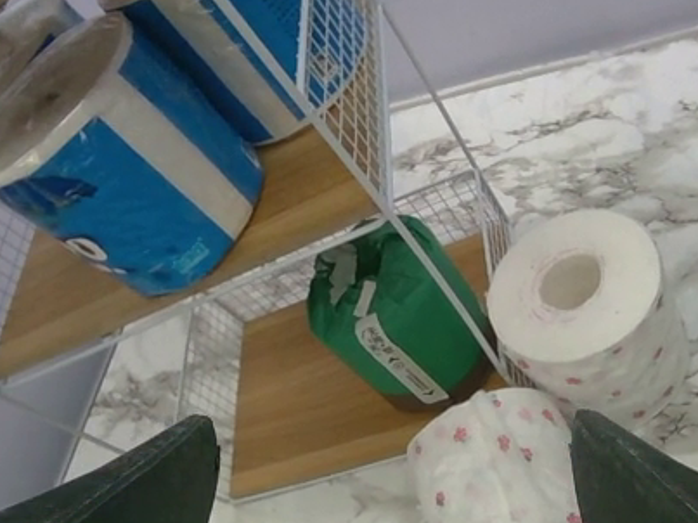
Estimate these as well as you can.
Question: i need the depth for the green roll near x=376, y=307
Roughly is fine. Use a full sentence.
Answer: From the viewpoint of this photo, the green roll near x=376, y=307 is 46 centimeters away.

Question: Sideways move to line up with the white roll near x=0, y=59, please. Roughly is fine. Use a full sentence.
Answer: The left/right gap between the gripper fingers and the white roll near x=0, y=59 measures 20 centimeters to the left.

Question: Along the gripper's pointing direction, would the white roll near x=0, y=59 lie beyond a 10 centimeters advance?
Answer: yep

Question: can u tell if the green roll near x=376, y=307 is left or right of gripper
Use a full sentence.
Answer: The lateral correction needed for the green roll near x=376, y=307 is to the left.

